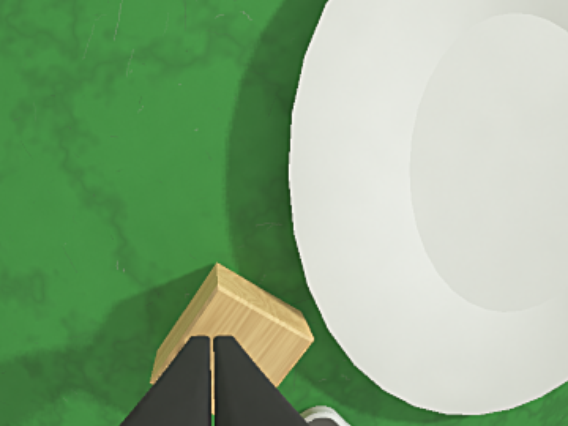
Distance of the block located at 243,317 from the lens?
The z-distance from the camera to the block located at 243,317 is 15.1 cm.
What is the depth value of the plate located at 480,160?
From the look of it, the plate located at 480,160 is 18.2 cm from the camera.
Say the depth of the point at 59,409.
The distance from the camera to the point at 59,409 is 17.6 cm.
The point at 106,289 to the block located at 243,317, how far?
The point at 106,289 and the block located at 243,317 sit about 6.2 cm from each other.
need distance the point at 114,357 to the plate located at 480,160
distance from the point at 114,357 to the plate located at 480,160 is roughly 18.2 cm
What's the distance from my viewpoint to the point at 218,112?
The image puts the point at 218,112 at a depth of 16.4 cm.
